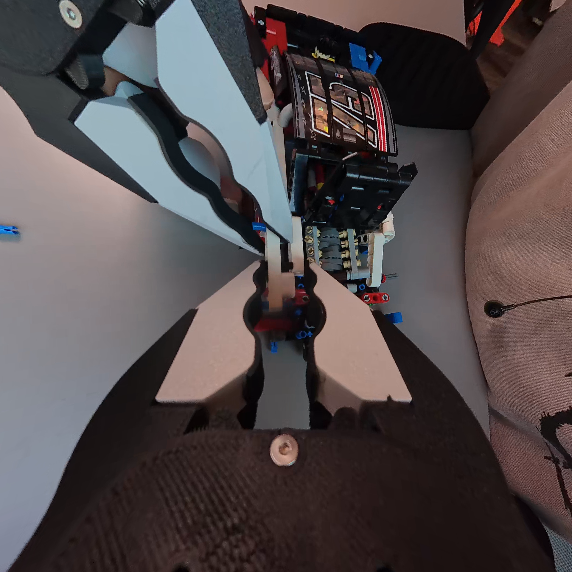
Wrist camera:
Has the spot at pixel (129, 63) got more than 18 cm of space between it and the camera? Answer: Nope
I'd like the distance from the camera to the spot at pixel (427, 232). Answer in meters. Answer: Approx. 0.247 m
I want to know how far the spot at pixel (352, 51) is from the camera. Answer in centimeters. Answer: Approx. 20.1 cm
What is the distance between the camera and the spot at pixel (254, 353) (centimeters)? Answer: Approx. 7.6 cm
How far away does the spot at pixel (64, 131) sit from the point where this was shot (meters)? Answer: Approx. 0.099 m
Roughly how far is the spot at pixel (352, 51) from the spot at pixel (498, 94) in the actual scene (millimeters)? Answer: Approx. 184 mm
